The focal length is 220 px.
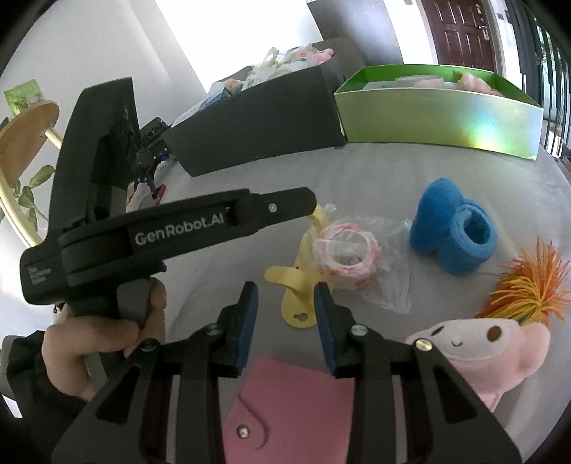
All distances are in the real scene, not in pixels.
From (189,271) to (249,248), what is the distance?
0.074 metres

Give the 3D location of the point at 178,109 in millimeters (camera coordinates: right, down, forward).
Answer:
(-657, -739, 1058)

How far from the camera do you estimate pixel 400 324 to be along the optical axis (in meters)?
0.110

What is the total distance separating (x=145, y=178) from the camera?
0.470 metres

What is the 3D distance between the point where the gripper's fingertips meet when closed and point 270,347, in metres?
0.042

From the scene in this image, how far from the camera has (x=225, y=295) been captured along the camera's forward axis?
0.177 m

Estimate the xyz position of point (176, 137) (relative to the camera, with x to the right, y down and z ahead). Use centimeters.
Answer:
(-19.7, -16.8, 32.8)

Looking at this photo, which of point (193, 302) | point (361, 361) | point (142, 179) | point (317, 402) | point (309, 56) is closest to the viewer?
point (361, 361)

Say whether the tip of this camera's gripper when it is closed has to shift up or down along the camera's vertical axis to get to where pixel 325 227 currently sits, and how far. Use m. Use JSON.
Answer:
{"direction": "up", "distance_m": 0.040}

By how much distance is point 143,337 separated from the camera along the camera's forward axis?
91mm

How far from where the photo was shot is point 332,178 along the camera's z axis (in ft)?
0.748

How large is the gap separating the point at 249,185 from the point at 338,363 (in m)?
0.254

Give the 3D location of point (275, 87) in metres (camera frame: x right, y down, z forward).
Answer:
(-0.015, -0.178, 0.228)

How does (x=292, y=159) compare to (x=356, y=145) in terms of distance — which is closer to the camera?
(x=356, y=145)

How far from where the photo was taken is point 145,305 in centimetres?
9.5

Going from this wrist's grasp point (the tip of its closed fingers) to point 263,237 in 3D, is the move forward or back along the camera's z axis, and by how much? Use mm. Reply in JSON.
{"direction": "forward", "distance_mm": 78}

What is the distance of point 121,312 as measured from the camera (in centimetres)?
8.6

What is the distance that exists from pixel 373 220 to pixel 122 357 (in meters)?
0.197

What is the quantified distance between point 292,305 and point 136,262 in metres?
0.107

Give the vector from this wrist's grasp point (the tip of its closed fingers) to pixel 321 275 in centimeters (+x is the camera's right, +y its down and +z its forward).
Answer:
(2.0, -0.9, 0.6)

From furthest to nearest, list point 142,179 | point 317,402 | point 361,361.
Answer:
1. point 142,179
2. point 317,402
3. point 361,361

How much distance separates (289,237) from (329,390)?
0.428 ft

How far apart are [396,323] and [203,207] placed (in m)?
0.121

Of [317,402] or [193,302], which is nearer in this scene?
[317,402]

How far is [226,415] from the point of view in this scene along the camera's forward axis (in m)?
0.103

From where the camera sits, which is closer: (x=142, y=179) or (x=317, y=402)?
(x=317, y=402)

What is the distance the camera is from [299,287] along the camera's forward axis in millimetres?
120
